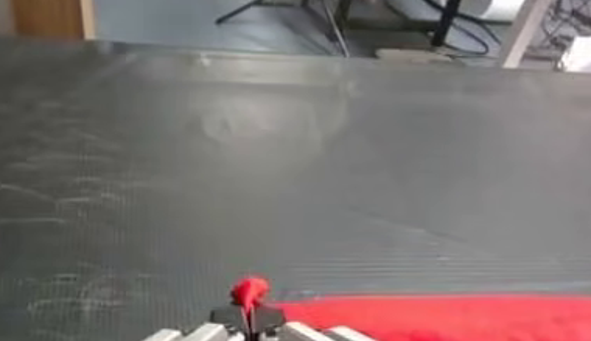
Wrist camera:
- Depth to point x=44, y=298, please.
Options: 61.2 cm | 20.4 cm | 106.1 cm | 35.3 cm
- 20.4 cm
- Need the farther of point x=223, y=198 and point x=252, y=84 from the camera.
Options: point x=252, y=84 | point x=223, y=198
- point x=252, y=84
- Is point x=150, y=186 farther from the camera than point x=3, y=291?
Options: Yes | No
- Yes
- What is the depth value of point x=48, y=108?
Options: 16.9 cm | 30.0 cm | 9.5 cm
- 30.0 cm
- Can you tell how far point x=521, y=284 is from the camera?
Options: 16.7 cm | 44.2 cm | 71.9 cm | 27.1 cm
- 27.1 cm
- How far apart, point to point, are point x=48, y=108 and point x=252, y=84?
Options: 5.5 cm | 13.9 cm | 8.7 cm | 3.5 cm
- 13.9 cm
